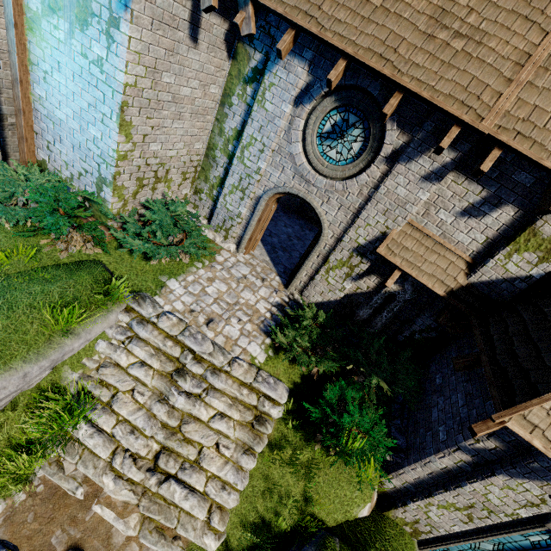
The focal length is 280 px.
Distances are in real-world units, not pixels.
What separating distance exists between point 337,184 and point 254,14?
417cm

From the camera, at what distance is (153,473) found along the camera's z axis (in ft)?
18.2

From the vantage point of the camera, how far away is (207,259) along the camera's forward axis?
8.45m

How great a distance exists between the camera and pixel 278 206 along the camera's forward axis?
533 inches

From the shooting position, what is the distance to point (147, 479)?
5488mm

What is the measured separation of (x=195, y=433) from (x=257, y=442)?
137cm

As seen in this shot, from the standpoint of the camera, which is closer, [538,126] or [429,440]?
[538,126]

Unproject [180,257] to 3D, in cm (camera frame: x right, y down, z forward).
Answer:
(-252, -47, 729)

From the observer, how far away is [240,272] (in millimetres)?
8625

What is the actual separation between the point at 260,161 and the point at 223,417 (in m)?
6.52

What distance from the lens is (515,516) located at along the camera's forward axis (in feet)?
16.4

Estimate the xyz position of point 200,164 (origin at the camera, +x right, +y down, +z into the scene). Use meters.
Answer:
(-2.36, -3.50, 8.64)

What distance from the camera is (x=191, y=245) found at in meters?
7.30

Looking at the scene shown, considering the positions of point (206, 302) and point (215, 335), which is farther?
point (206, 302)

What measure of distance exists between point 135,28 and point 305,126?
12.8 feet

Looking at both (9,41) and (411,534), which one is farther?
(411,534)

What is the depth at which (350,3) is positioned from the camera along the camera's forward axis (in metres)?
5.55

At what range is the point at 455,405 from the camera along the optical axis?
19.2 feet

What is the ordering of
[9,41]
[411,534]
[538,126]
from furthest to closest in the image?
1. [411,534]
2. [9,41]
3. [538,126]

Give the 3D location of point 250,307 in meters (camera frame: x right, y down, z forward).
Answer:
(-0.73, 0.93, 7.89)

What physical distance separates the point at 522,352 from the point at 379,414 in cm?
322

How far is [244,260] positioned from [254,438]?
514cm

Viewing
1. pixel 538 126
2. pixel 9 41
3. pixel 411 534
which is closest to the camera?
pixel 538 126
